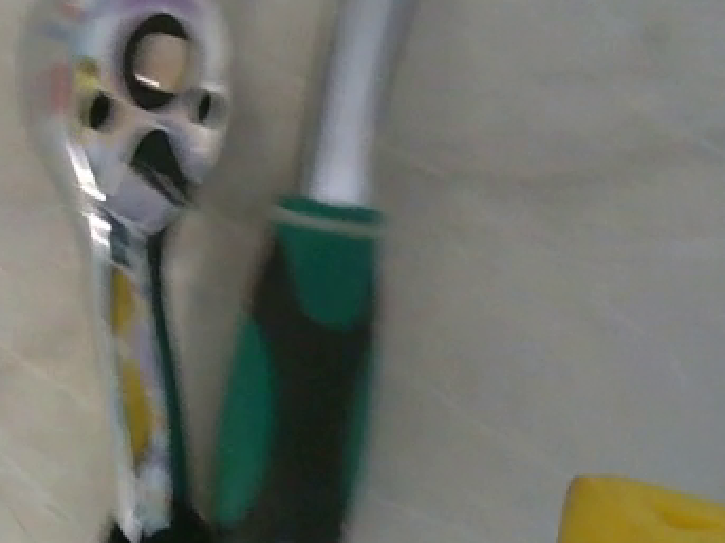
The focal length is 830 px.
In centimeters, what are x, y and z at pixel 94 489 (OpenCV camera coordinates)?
(-4.5, 3.7, 13.8)

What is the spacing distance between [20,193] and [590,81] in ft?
0.30

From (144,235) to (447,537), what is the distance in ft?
0.25

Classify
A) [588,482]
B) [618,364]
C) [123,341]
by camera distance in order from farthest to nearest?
1. [618,364]
2. [123,341]
3. [588,482]

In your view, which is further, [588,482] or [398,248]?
[398,248]

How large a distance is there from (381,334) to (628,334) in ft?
0.14

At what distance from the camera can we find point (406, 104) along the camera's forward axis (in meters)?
0.13

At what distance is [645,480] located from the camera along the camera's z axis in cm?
15.2

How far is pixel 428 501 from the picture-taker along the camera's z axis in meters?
0.15

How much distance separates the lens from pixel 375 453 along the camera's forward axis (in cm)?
14.4

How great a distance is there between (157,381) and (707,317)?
0.300ft

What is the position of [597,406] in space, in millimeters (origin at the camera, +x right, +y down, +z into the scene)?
(39, 23, 147)

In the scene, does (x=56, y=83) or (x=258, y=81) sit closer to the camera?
(x=56, y=83)

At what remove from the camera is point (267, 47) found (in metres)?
0.13

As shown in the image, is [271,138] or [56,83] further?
[271,138]

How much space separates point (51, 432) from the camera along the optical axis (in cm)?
13.4

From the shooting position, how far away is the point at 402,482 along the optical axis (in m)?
0.14

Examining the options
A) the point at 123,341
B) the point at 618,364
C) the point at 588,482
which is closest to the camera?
the point at 588,482

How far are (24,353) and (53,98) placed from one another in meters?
0.05

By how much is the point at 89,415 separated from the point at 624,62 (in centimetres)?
10.3

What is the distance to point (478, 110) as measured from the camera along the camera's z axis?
133 mm

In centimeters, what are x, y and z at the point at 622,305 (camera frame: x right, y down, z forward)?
(4.3, 0.5, 14.4)

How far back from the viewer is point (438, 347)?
0.14 metres
